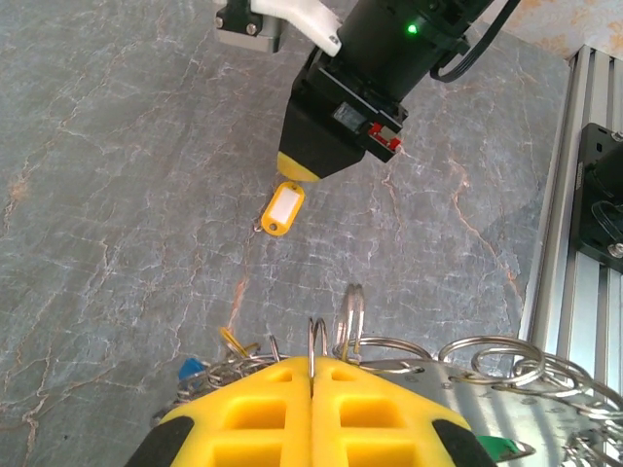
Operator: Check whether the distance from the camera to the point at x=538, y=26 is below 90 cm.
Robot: Yes
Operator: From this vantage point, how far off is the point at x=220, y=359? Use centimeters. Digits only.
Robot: 23.1
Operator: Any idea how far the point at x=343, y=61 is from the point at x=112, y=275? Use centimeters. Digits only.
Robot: 19.2
